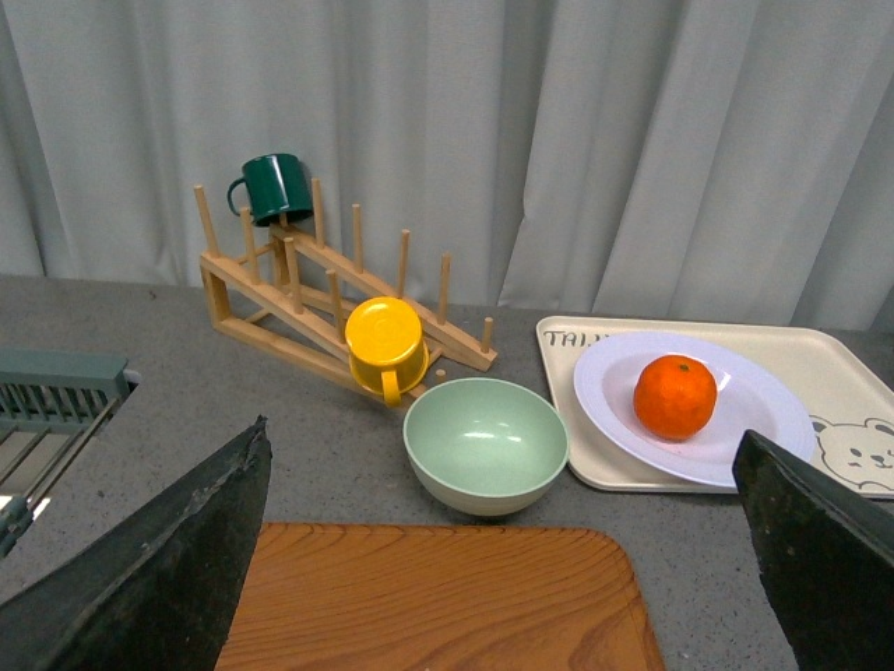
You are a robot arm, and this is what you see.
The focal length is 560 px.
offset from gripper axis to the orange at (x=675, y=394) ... right: 7.7 inches, down: 8.8 inches
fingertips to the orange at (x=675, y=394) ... 17.5 inches
